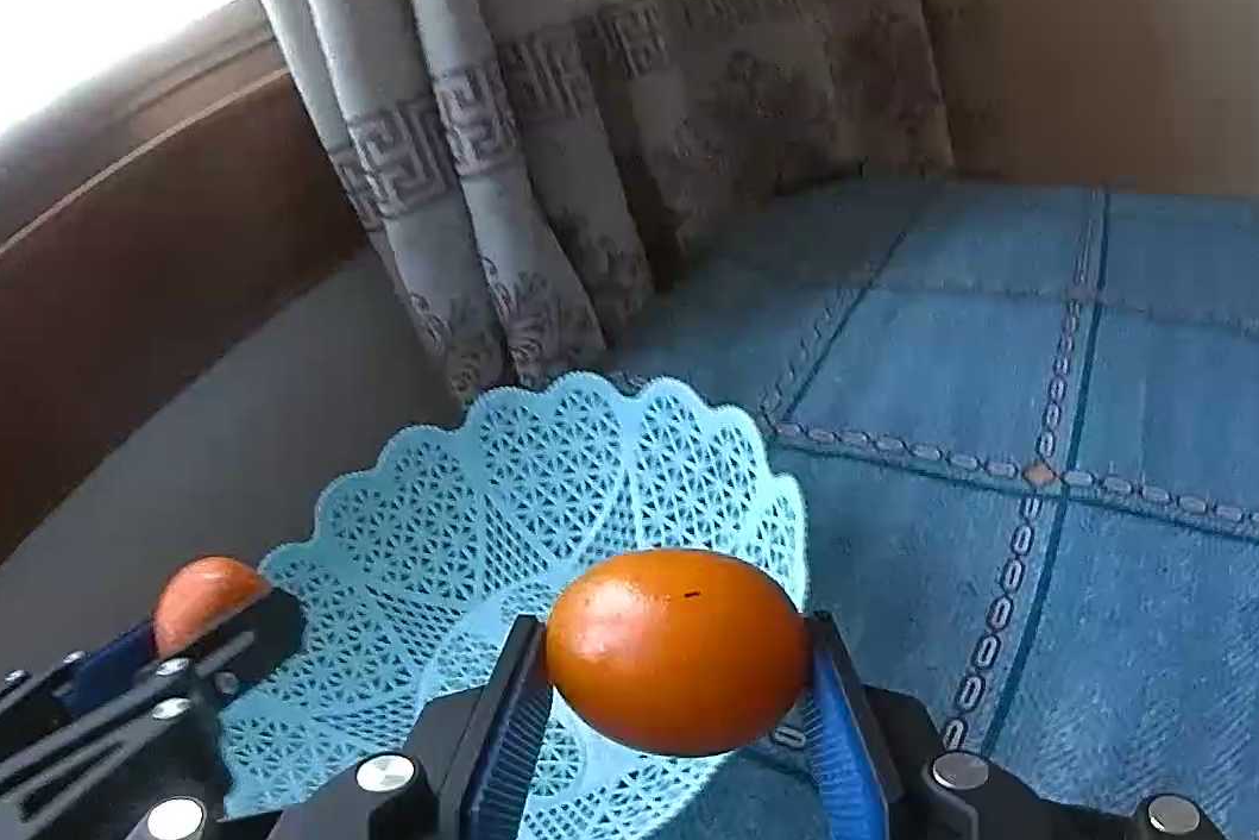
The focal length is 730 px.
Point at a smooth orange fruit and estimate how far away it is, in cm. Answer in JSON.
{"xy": [677, 651], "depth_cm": 10.1}
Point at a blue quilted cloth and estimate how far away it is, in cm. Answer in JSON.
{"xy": [1093, 442], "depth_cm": 25.8}
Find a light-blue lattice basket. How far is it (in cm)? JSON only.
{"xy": [465, 527], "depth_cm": 30.3}
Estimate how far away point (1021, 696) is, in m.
0.197
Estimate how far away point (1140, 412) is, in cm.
26.0
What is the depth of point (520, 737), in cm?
9.3
